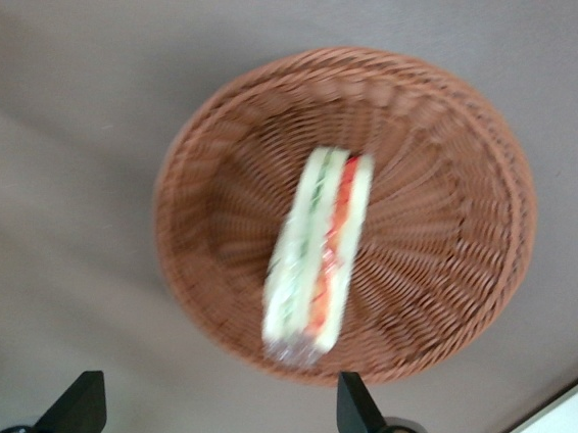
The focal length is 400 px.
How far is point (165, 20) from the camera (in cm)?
30.8
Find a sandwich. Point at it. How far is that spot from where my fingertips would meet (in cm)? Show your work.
Where the fingertips would meet: at (224, 377), depth ≈ 16.3 cm
Sandwich: at (321, 256), depth ≈ 27.8 cm
Ahead = object depth − fingertip depth = 27.8 − 16.3 = 11.5 cm
Right of the fingertips ≈ 5.9 cm
Down from the fingertips ≈ -4.8 cm
Distance = √(ahead² + right² + down²) = √(11.5² + 5.9² + (-4.8)²) = 13.8 cm
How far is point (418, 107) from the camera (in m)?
0.275
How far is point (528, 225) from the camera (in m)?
0.281
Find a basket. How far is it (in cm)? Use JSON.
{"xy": [231, 175], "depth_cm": 34.4}
